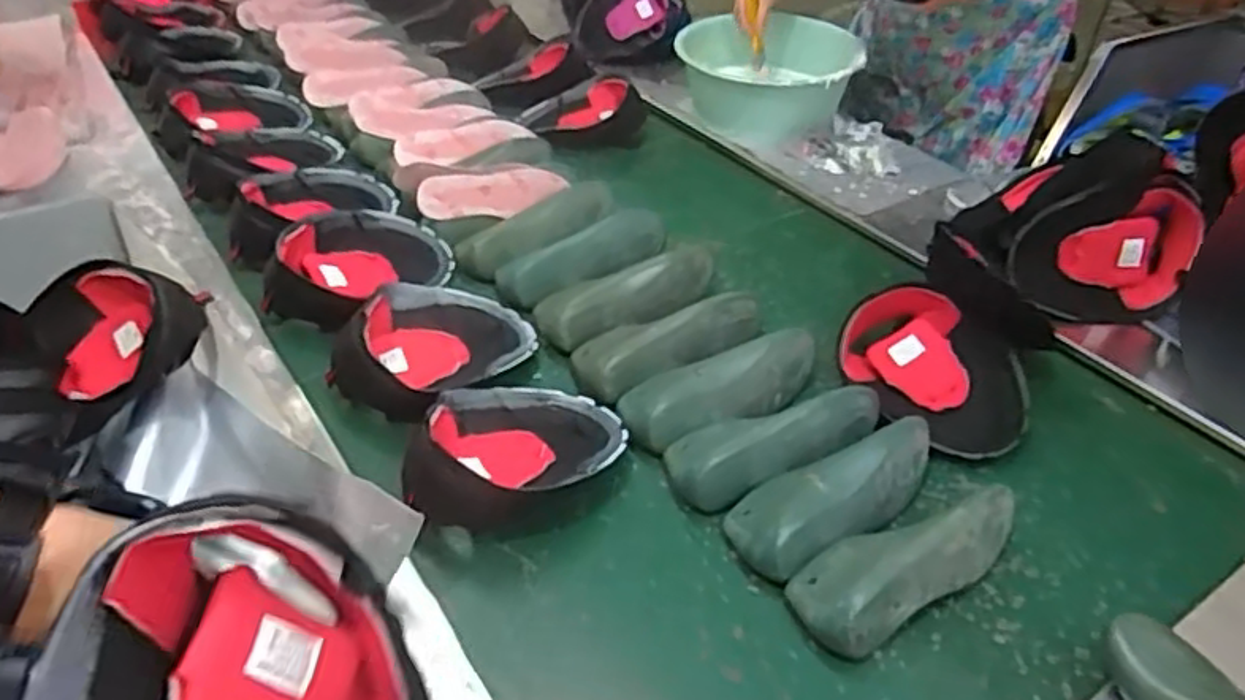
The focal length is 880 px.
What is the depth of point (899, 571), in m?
0.745
